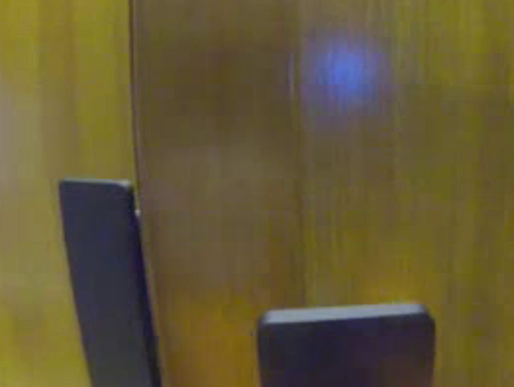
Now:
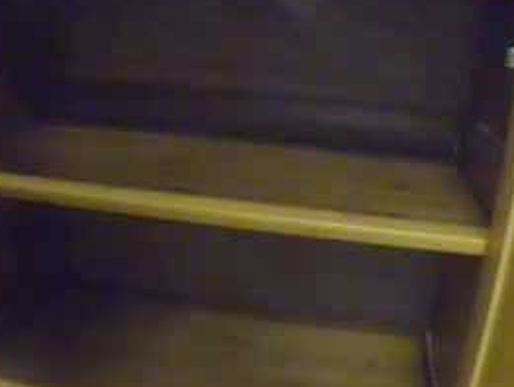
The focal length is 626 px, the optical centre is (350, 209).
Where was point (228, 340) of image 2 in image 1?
out of view
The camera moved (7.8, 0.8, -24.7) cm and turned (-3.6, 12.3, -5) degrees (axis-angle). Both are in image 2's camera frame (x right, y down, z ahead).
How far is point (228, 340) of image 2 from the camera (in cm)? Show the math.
Same point in image 1: out of view, so can't triangulate
Depth ~ 76.8 cm
